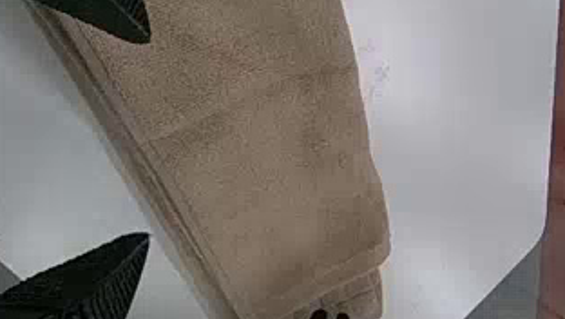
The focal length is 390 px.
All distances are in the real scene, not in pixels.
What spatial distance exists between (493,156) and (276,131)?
0.350 metres

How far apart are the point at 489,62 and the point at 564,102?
2584 millimetres

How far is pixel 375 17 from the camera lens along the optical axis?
316mm

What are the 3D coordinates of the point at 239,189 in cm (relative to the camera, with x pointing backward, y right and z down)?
(-29.5, -3.1, 2.2)

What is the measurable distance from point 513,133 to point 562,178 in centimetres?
292.8

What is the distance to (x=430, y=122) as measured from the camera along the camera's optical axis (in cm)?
40.4

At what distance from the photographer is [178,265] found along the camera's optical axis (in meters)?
0.308

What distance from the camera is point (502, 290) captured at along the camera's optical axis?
9.663 feet

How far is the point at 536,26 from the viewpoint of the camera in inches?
17.48

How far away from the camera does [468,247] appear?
0.553 meters

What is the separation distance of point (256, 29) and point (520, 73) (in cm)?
37.4

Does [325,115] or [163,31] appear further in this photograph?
[325,115]

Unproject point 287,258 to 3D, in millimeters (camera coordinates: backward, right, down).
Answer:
(-347, 4, 86)

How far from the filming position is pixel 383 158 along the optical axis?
38.6 centimetres

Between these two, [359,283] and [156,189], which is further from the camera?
[359,283]

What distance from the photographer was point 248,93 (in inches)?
10.53

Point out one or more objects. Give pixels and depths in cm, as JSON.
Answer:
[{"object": "towel", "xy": [263, 131], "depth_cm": 28.6}]

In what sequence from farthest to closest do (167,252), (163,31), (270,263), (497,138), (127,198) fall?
(497,138) → (270,263) → (167,252) → (127,198) → (163,31)
